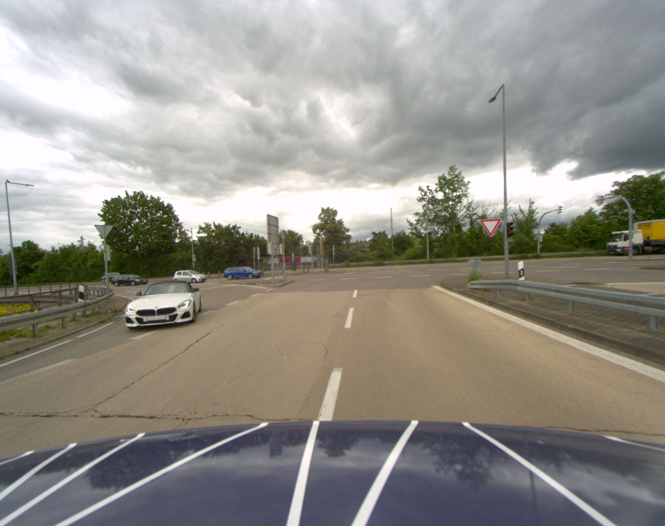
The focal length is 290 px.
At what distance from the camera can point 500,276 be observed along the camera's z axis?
67.9 ft

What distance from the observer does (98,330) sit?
9.05 meters

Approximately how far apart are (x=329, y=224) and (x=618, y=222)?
127 ft

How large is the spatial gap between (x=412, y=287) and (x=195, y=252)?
153 ft

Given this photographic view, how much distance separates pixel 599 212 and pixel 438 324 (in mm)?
50359

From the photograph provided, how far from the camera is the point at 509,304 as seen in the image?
920 centimetres

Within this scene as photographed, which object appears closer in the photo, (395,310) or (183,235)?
(395,310)

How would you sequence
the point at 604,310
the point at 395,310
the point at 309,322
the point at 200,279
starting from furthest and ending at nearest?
the point at 200,279 > the point at 395,310 > the point at 309,322 > the point at 604,310

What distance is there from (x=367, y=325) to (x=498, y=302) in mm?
4767

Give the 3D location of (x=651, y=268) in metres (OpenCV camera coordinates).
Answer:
(20.56, 0.39, 20.04)

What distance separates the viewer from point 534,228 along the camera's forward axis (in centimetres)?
4419

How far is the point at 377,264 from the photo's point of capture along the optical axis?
150ft

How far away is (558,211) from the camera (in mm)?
38984

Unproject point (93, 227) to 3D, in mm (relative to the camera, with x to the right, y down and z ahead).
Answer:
(-12985, -1910, 15169)

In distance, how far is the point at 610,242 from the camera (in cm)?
3931

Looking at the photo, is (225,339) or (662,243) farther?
(662,243)

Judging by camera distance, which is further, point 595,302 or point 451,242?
point 451,242

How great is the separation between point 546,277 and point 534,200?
31.7m

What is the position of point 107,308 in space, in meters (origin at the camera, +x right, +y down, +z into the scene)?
(-10.95, 2.23, 13.50)

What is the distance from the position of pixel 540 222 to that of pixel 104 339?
51431mm

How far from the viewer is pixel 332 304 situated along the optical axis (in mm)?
11725

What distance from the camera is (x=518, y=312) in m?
8.19

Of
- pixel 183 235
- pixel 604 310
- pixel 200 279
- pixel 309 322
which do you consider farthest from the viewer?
pixel 183 235
